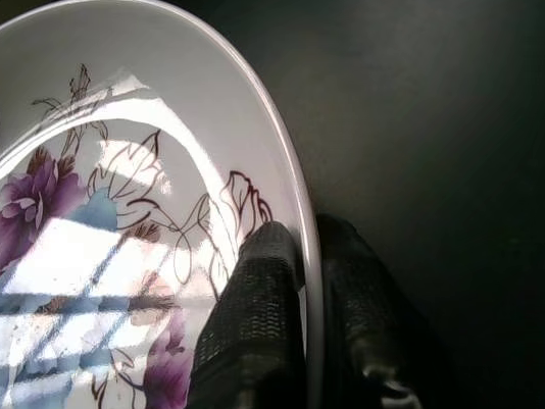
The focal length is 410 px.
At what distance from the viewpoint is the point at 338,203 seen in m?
0.130

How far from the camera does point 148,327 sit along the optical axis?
11.5 cm

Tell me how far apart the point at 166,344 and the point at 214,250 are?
1.10 inches

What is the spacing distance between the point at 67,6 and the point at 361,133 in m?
0.111

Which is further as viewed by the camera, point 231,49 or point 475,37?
point 475,37

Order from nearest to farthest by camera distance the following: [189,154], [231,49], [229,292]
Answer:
[229,292] → [231,49] → [189,154]

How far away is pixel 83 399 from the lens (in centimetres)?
11.8

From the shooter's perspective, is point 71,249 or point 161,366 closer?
point 161,366

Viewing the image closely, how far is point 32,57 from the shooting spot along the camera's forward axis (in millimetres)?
155

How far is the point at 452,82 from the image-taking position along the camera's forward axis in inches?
5.61

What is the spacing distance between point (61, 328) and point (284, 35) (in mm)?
140

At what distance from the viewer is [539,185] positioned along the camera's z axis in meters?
0.119

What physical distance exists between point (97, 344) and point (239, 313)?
7.7cm

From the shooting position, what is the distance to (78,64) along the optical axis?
0.500 feet

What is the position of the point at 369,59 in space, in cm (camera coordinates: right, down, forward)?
(3.7, -5.5, 15.9)

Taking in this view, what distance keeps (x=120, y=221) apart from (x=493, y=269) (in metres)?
0.112

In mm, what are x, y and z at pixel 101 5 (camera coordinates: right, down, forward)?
(-56, -65, 135)

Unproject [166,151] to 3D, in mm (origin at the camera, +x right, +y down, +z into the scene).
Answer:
(-35, -18, 136)

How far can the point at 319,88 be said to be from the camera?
156mm

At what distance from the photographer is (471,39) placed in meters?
0.147

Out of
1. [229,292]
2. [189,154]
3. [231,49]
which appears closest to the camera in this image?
[229,292]

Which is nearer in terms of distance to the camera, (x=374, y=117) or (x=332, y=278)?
(x=332, y=278)
